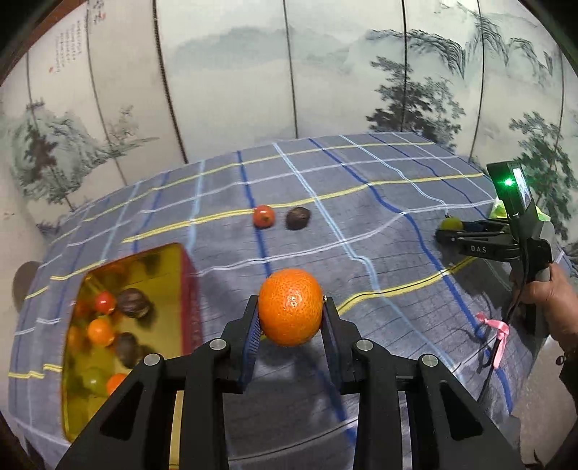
Does the orange mandarin measure wider than 51 mm? Return a boolean.
false
Is the dark brown fruit near (298, 217) thinner than 20 mm across? Return a boolean.
false
Is a gripper opening of 15 mm too small to fit around the small red-orange fruit near (263, 215)? Return a boolean.
true
Moving the small red-orange fruit near (263, 215) toward the gold-lined tin near (174, 253): is that a move to the left or to the right in this view?
left
In the wrist camera image, does the gold-lined tin near (174, 253) need to be moved right or left to be at the orange mandarin?
right
Seen from the camera, does the dark brown fruit near (298, 217) have to move closer or farther to get over to the orange mandarin?
closer
With respect to the picture, does the small red-orange fruit near (263, 215) head down or up to reach the orange mandarin?
down
